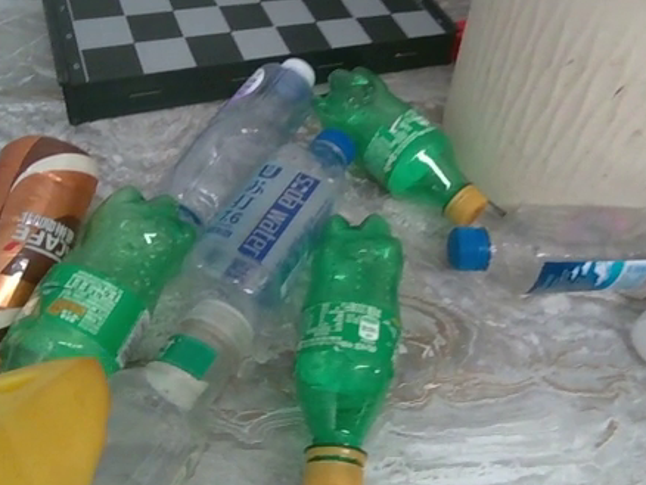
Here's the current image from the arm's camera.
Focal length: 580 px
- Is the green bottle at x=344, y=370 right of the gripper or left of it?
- Left
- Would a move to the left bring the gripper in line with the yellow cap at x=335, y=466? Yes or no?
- Yes
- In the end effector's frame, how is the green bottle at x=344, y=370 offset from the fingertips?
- Left: 0.025 m; down: 0.152 m; forward: 0.158 m
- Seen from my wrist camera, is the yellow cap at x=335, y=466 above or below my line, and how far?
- Down: 0.178 m
